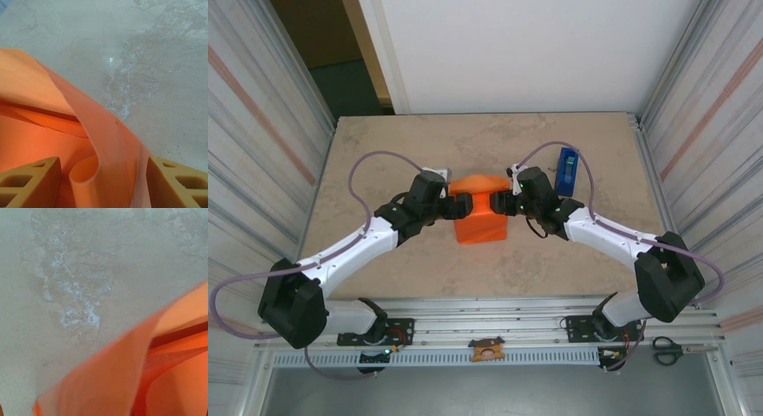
**Estimate how far from the lens pixel (79, 294) is. Roughly is fine.**
About 273 mm from the camera.

**From this vantage point, how far off is pixel (64, 303)? Roughly is fine.**
Maybe 263 mm.

**I'm trying to tell which is farther from the camera, pixel (110, 226) or pixel (20, 303).**
Pixel (110, 226) lies farther out.

**Say the depth of pixel (62, 374). Roughly is fine.**
I'd estimate 238 mm.

**Can you tell how far pixel (66, 334) is from the camera? Roughly is fine.**
Somewhere near 252 mm.

**Between pixel (79, 294) and pixel (20, 303), how far is it? Roughly is fine.**
It comes to 63 mm.

**depth from camera for pixel (23, 393)
Roughly is fine.**
About 221 mm from the camera.

**What is the distance between pixel (110, 226) and pixel (62, 374), measured point to point? Roughly is fine.**
About 193 mm, straight-line.

